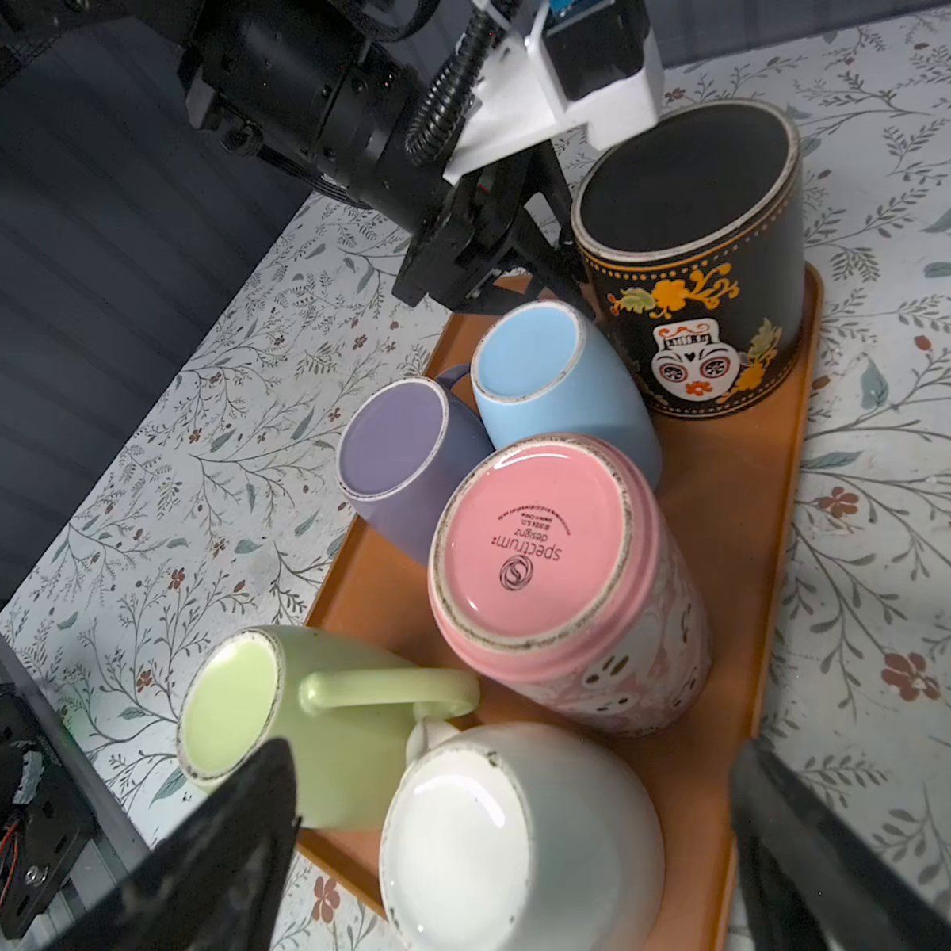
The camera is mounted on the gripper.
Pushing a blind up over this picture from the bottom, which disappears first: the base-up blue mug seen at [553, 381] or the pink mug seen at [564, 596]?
The pink mug.
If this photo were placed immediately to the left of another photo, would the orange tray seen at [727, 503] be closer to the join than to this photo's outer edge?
Yes.
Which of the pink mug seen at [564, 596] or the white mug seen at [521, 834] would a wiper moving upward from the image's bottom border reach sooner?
The white mug.
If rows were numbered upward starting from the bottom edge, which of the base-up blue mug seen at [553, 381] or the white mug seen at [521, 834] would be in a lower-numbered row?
The white mug.
